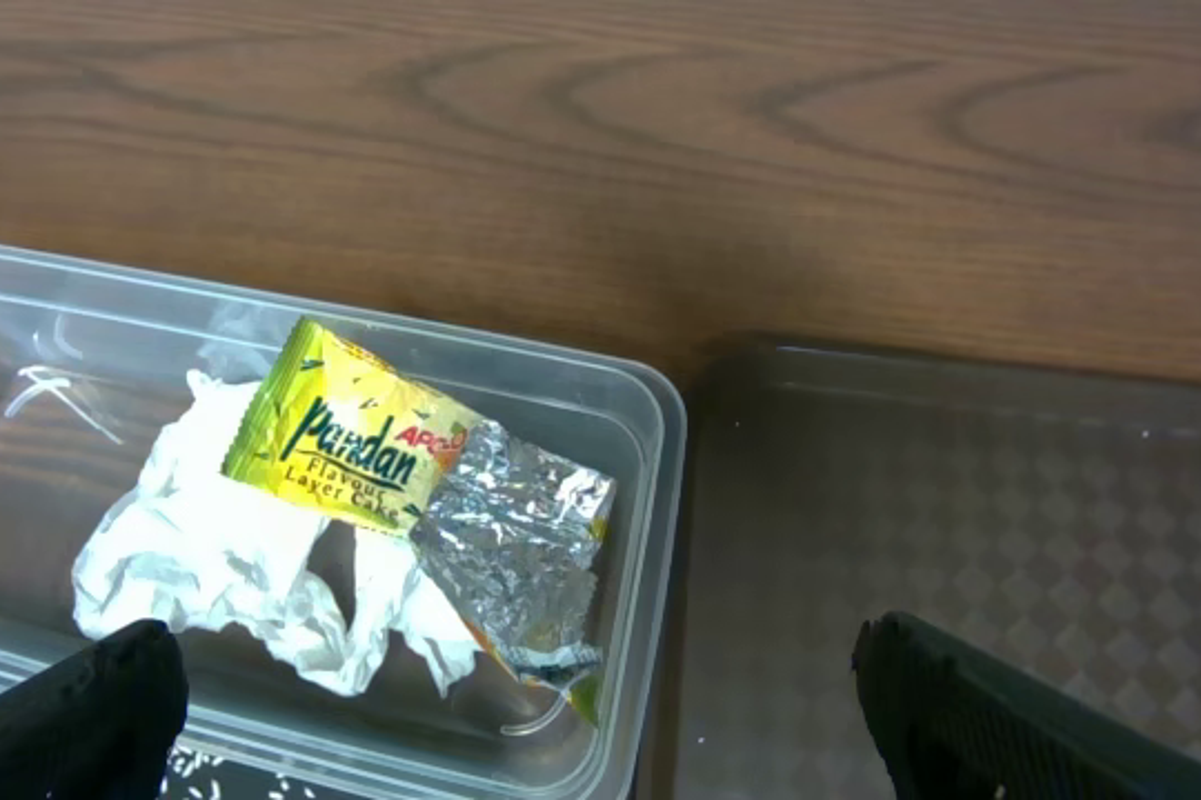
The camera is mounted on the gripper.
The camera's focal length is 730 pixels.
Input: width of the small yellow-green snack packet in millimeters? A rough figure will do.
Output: 64
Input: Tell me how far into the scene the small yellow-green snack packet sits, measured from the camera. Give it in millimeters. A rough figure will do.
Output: 241
